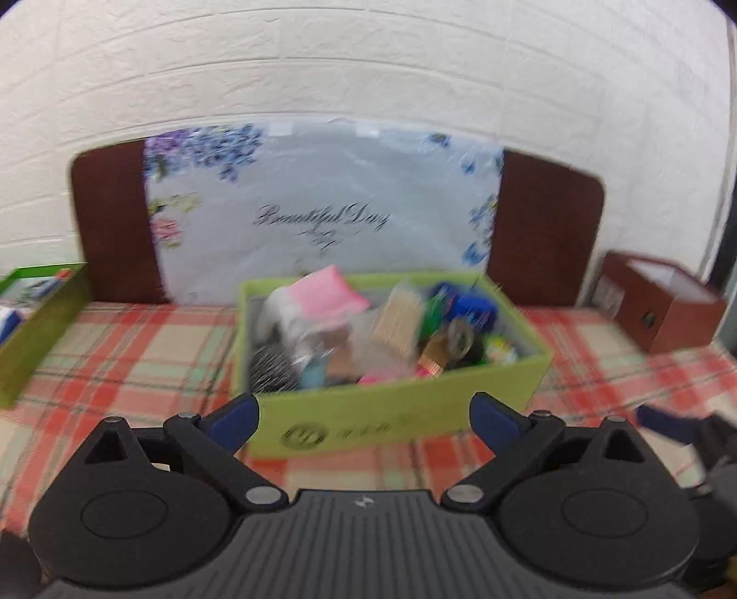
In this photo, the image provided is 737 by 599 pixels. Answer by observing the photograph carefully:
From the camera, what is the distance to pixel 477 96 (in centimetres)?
37.3

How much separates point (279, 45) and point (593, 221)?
0.533m

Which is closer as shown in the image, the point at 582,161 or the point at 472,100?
the point at 472,100

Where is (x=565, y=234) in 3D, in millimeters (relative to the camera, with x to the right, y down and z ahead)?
(320, -122, 464)

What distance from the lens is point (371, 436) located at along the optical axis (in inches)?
10.93

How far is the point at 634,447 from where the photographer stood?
6.5 cm

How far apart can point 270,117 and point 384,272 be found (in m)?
0.262

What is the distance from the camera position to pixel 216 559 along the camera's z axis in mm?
40

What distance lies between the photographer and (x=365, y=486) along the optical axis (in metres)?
0.255

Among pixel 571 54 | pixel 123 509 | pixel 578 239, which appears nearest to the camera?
pixel 123 509

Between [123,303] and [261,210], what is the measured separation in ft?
0.946

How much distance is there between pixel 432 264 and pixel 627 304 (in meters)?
0.351

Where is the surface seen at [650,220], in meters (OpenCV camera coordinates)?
(0.565, -0.180, 0.479)

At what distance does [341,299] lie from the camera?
1.130 feet

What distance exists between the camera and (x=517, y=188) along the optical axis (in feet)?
1.395

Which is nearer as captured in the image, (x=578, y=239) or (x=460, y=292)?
(x=460, y=292)

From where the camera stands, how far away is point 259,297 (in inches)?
13.76
